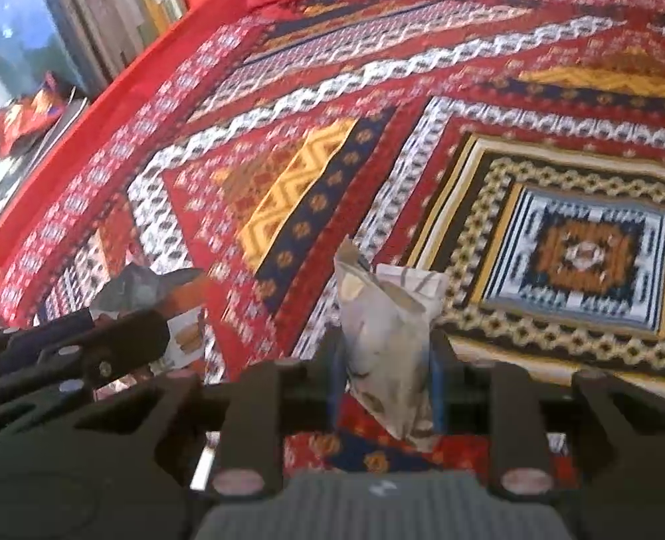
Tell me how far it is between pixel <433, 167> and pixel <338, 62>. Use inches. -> My estimate is 8.0 inches.
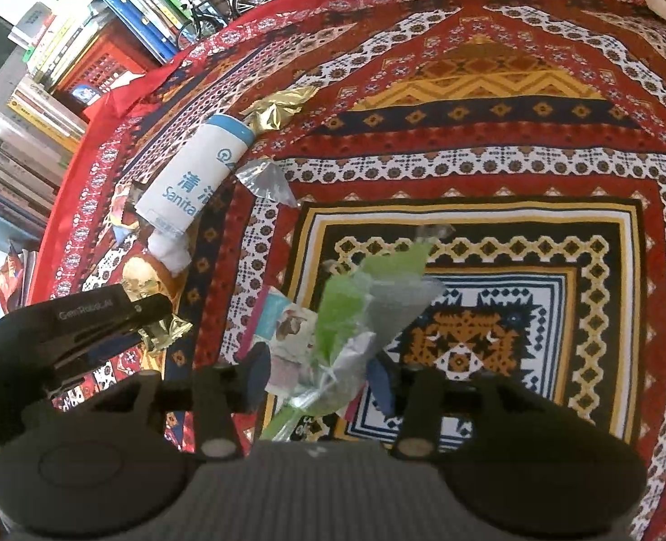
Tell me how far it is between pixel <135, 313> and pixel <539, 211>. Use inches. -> My estimate is 9.4 inches.
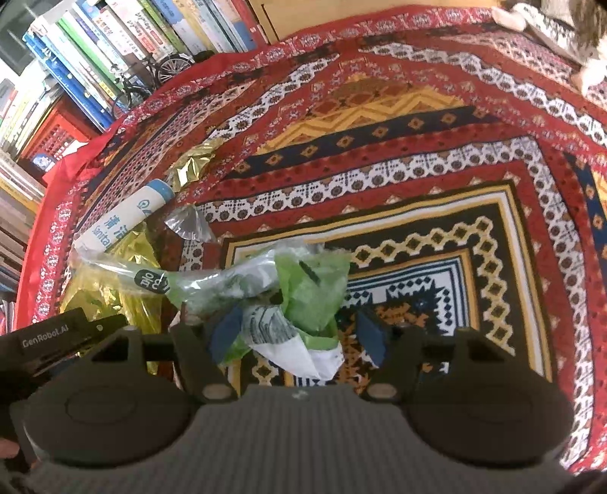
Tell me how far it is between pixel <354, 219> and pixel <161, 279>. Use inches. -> My estimate is 5.4 inches.
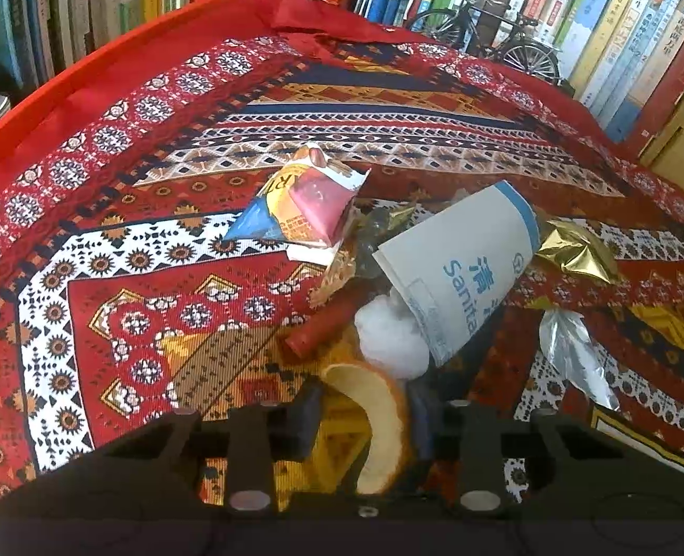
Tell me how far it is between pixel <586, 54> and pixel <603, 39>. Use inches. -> My estimate is 1.2 inches.
